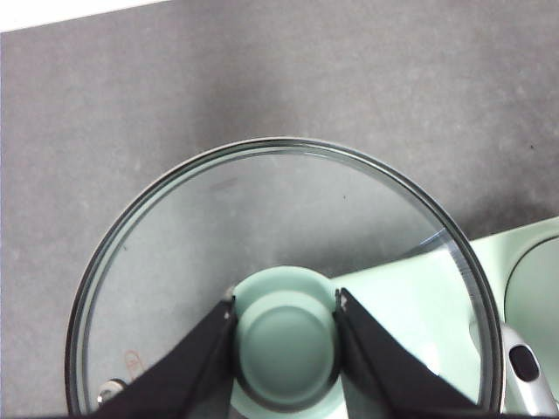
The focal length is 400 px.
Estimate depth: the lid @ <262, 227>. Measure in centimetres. Depth: 39.9 centimetres.
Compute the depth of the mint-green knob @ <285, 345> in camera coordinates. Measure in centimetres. Roughly 10.0 centimetres from the viewpoint.
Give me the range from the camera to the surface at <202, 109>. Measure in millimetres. Its depth is about 442 millimetres.
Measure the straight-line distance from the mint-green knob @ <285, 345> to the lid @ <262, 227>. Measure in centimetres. Straight line: 30.1 centimetres.
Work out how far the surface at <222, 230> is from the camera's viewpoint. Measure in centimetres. 39.4 centimetres or so.
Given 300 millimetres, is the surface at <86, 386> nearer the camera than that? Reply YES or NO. YES
